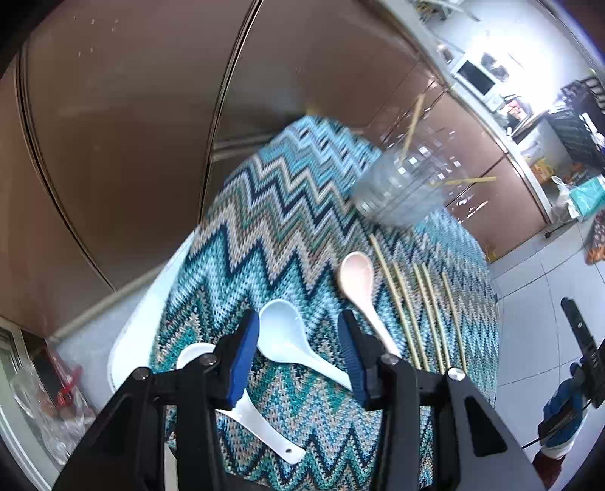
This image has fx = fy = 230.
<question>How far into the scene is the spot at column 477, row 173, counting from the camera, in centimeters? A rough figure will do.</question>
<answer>90</answer>
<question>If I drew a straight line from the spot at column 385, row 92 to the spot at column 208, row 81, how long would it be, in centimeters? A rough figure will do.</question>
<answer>54</answer>
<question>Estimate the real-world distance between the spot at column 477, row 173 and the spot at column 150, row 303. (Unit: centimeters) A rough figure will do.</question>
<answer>137</answer>
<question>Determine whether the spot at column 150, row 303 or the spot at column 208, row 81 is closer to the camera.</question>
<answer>spot at column 150, row 303</answer>
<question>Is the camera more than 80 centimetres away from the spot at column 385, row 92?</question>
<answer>no</answer>
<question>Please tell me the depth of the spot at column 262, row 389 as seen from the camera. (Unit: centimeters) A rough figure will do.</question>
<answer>16</answer>
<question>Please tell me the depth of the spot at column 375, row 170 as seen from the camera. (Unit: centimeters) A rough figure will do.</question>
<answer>28</answer>
